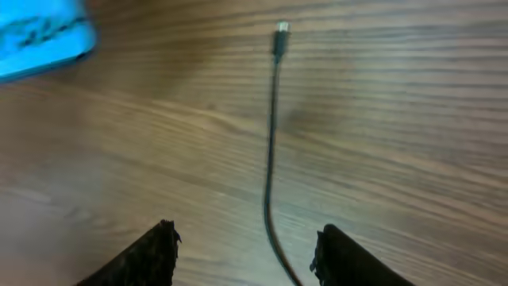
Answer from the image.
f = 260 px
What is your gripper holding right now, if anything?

Nothing

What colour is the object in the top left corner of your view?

Blue

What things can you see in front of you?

I can see a thin dark cable with a connector at its end, part of a blue object, and a brown wood-grain surface.

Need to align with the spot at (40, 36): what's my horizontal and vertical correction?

7.9 centimeters left, 6.7 centimeters up

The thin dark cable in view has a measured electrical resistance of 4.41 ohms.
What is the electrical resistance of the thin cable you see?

4.41 ohms

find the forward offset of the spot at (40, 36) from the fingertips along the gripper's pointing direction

3.0 centimeters

